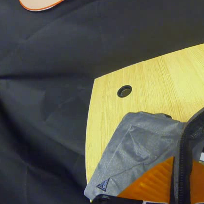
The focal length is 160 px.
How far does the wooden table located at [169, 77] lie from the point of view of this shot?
about 47.2 centimeters

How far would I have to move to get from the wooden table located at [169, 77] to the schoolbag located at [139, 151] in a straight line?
about 29.5 centimeters

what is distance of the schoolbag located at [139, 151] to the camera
about 33.1 centimeters

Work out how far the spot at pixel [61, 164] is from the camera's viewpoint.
about 75.9 centimeters

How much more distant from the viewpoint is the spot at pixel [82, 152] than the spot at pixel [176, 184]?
about 65.4 centimeters

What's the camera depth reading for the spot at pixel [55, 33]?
about 50.4 centimeters

